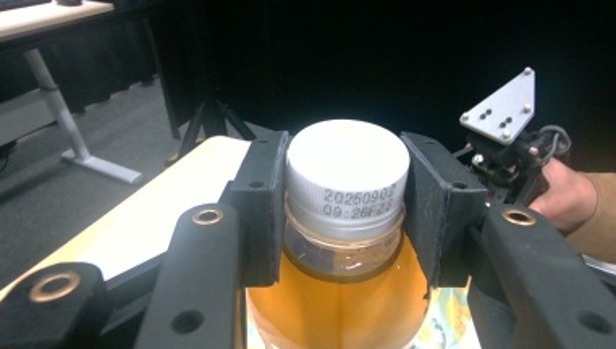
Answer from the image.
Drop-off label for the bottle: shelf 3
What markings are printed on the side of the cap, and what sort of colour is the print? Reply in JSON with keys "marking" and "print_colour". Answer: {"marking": "two lines of printed characters, the top one starting with 2025", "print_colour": "dark"}
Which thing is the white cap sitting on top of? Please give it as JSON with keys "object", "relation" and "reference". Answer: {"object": "white cap", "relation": "on top of", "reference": "bottle of orange-amber liquid"}
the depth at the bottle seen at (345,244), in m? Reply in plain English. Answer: The depth at the bottle seen at (345,244) is 0.09 metres.
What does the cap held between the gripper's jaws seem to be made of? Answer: It seems to be made of white plastic.
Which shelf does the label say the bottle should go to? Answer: Shelf 3
